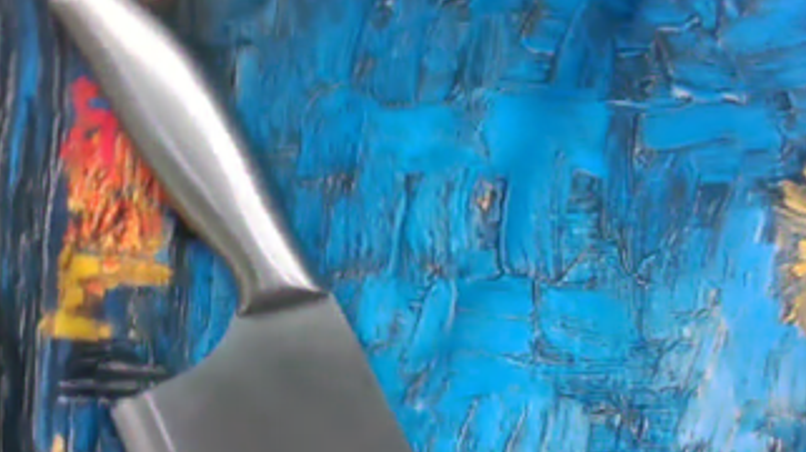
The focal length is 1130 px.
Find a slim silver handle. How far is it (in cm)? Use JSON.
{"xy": [174, 119], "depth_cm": 33.9}
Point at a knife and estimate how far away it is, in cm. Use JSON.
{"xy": [269, 423], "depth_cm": 35.4}
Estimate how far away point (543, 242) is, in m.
0.348
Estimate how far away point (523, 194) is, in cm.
34.7
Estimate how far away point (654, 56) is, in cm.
34.4
